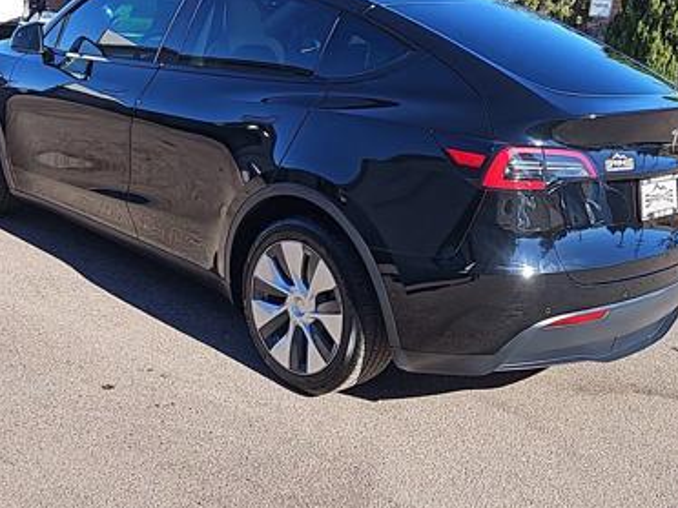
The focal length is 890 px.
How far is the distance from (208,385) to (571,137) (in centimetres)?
170

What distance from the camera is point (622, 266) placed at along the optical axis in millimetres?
3102

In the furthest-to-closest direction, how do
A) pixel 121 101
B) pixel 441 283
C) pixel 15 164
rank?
1. pixel 15 164
2. pixel 121 101
3. pixel 441 283

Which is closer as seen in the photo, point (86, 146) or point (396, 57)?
point (396, 57)

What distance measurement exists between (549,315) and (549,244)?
0.80 ft

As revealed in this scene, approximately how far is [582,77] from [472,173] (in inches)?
28.5

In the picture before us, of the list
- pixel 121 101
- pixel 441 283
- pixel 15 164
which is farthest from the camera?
pixel 15 164

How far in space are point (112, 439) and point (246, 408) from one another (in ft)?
1.71

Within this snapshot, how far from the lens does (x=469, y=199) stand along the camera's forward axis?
2911 mm

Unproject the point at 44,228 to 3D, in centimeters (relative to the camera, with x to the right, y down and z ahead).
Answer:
(-178, -15, 540)

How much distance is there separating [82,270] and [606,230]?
9.31 ft

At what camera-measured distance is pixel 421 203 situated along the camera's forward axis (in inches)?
118

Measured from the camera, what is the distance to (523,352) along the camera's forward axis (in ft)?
9.97

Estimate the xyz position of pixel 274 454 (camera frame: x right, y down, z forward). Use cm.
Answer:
(-22, 70, 310)

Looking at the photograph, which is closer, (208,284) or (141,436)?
(141,436)

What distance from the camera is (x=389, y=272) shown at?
3100mm

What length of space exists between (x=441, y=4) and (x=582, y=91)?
2.91ft

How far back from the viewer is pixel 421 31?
3278 millimetres

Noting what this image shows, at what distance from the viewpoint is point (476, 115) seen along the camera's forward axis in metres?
2.97

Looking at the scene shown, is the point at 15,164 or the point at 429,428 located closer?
the point at 429,428

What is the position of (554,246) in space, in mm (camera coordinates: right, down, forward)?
(713, -24, 2940)

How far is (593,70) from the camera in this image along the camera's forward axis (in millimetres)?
3410

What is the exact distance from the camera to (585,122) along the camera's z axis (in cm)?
295
